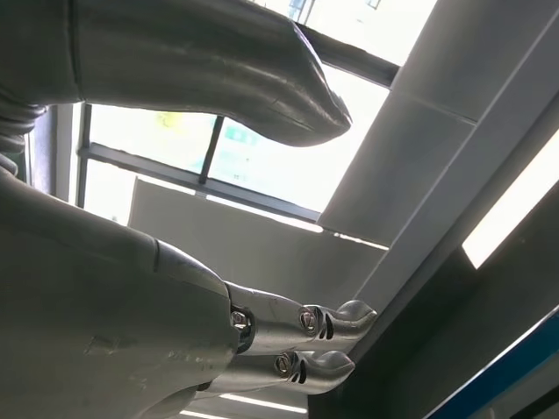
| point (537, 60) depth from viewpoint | 207 centimetres |
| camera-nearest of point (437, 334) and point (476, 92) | point (476, 92) |
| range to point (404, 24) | 230 centimetres |
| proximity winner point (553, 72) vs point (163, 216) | point (553, 72) |
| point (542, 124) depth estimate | 224 centimetres |
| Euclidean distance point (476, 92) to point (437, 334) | 195 centimetres |
